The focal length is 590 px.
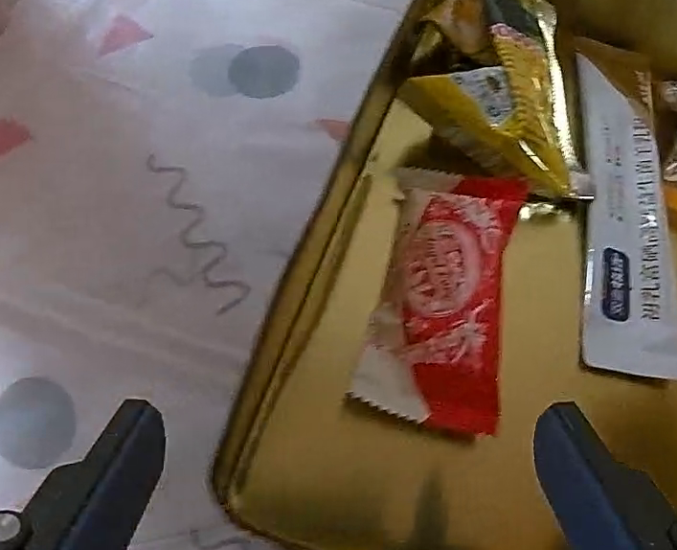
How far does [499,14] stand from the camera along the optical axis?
0.230 m

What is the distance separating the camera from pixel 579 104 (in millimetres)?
254

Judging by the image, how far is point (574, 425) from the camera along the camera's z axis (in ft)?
0.319

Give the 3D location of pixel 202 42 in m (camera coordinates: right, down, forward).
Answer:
(-0.061, -0.103, 0.242)

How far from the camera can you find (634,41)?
0.888 feet

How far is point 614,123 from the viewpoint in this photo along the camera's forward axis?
24.2 cm

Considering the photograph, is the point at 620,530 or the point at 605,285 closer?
the point at 620,530

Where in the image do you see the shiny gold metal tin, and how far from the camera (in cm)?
(544, 314), 20.9 cm

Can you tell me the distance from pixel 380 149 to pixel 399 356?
8.7 cm

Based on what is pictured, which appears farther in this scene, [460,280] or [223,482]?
[460,280]

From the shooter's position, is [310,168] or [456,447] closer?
[456,447]

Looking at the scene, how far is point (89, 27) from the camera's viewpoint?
0.238 m

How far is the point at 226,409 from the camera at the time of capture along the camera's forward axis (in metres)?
0.181

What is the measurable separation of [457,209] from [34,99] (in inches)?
7.04

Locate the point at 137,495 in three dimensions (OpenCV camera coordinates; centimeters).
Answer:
(-3.5, 3.8, 9.2)

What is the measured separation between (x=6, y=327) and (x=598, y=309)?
215 mm

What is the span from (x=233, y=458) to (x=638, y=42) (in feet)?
0.934

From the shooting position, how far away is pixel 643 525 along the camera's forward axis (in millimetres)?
72
